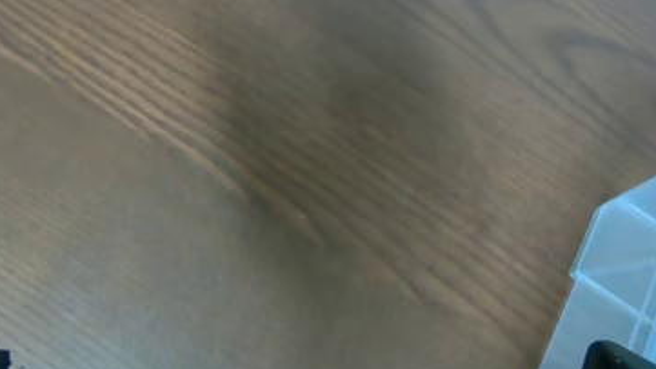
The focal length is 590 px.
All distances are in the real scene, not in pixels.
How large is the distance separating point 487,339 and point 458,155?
0.433 ft

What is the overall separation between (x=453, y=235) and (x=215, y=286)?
0.564ft

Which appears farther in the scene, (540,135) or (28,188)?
(540,135)

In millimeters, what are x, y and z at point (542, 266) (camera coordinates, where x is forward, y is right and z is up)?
(441, 154, -59)

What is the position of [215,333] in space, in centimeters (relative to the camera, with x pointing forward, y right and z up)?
(37.0, -7.2, -9.4)

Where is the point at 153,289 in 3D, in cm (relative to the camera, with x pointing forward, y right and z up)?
(36.8, -11.1, -6.6)

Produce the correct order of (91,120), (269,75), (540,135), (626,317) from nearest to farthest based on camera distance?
1. (626,317)
2. (91,120)
3. (269,75)
4. (540,135)

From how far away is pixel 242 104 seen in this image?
415mm

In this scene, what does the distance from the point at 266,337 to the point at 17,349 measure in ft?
0.492

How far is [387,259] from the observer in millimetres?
413

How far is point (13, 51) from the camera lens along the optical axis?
15.10 inches

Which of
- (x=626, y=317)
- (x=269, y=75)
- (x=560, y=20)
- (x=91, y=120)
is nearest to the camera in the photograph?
(x=626, y=317)

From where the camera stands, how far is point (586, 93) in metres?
0.492

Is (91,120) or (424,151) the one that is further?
(424,151)

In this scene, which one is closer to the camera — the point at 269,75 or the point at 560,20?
the point at 269,75

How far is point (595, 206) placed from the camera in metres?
0.464

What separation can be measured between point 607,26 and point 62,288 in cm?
47.8

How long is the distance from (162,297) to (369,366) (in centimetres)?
14.1

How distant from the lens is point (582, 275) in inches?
16.74

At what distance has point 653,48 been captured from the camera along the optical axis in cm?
52.3

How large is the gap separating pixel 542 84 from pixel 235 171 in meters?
0.259

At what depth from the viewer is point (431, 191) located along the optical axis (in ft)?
1.424

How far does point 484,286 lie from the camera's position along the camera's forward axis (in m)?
0.425
